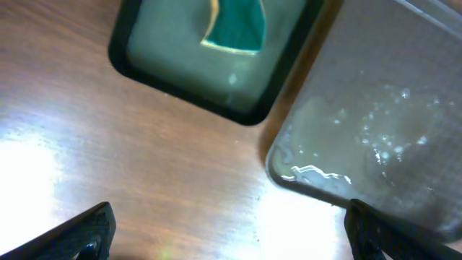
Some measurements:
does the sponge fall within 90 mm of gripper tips no
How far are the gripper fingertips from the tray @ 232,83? 223 mm
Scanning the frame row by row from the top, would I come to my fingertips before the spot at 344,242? yes
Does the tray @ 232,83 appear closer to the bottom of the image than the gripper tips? no
